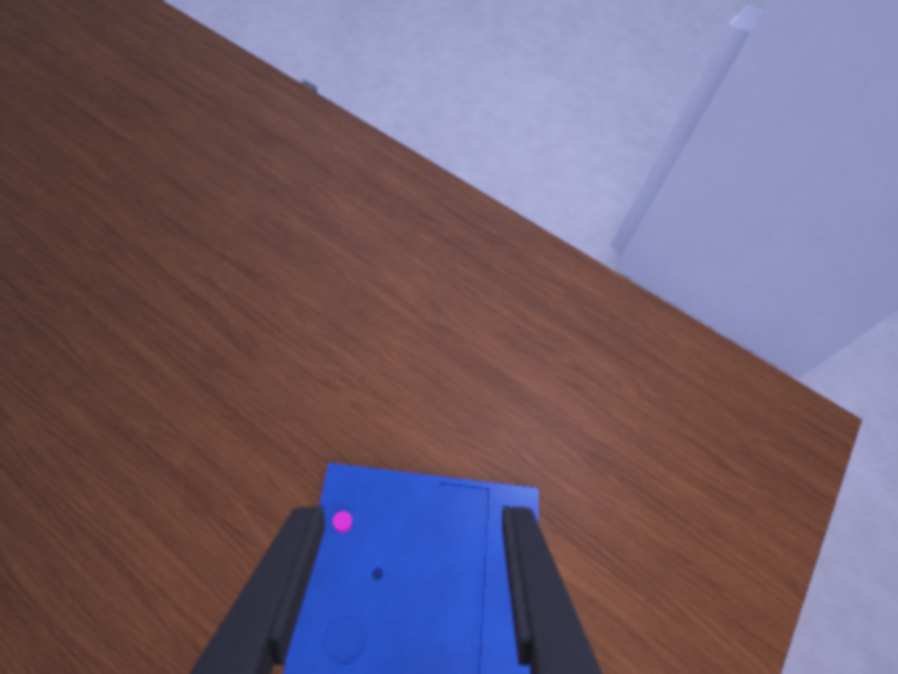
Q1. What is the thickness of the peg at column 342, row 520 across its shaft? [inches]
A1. 0.6 inches

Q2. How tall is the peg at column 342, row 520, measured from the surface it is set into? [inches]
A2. 0.5 inches

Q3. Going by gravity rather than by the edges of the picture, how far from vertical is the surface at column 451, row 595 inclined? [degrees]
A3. 90 deg

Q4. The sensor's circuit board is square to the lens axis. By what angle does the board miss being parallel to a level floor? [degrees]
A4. 32 deg

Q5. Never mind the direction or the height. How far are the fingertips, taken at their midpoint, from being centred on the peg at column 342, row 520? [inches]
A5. 3.1 inches

